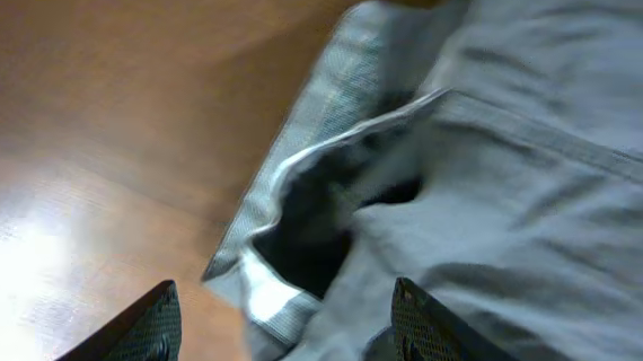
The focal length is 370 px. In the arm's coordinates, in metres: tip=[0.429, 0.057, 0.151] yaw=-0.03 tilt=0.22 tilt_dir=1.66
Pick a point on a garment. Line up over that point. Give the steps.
Garment: pixel (476, 197)
Going straight down, the gripper lands at: (293, 176)
Error right in the image ≈ 0.095 m
Error up in the image ≈ -0.003 m
Image right, in the arm's axes = (cos(yaw), sin(yaw)) = (cos(-0.03), sin(-0.03)) = (1.000, -0.030)
Image up, in the arm's axes = (-sin(yaw), cos(yaw)) = (0.030, 1.000)
Move = error right × image right + error up × image up = 0.095 × (1.000, -0.030) + (-0.003) × (0.030, 1.000) = (0.095, -0.006) m
Target = tip + move = (0.429, 0.057) + (0.095, -0.006) = (0.524, 0.051) m
Length of the move = √(0.095² + (-0.006)²) = 0.095 m
Lined up before the move (within 0.02 m)? 0.095 ≥ 0.02, so no
